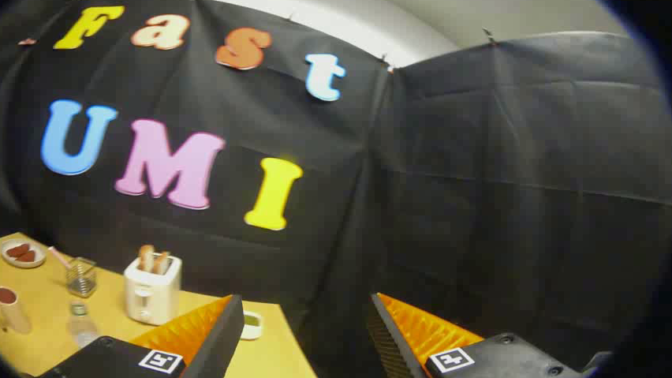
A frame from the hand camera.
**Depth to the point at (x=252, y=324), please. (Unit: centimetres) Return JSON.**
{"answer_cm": 65.5}

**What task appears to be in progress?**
The gripper is open and holding nothing near a table of household items, but the specific task cannot be determined from this image.

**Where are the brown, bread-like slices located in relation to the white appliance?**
In the top of it

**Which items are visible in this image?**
The image shows colorful letters on a black curtain, a yellowish table, a toaster with bread, a plate of reddish-brown items, a wire-like holder, a cylindrical object, a clear bottle-like object, a small white object and two gripper fingers.

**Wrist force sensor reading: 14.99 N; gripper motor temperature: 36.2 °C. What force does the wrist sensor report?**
The wrist force sensor reports 14.99 N.

